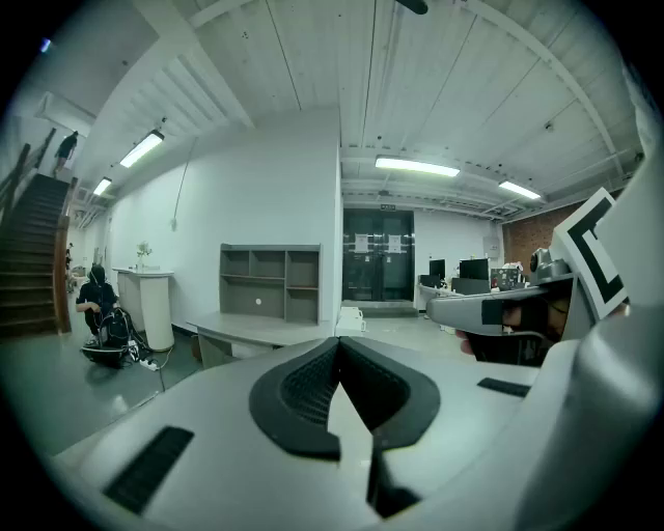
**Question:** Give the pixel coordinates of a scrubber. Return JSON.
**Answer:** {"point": null}

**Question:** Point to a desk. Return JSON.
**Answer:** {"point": [254, 333]}

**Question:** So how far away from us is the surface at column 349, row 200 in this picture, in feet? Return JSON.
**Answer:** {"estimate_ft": 10.9}

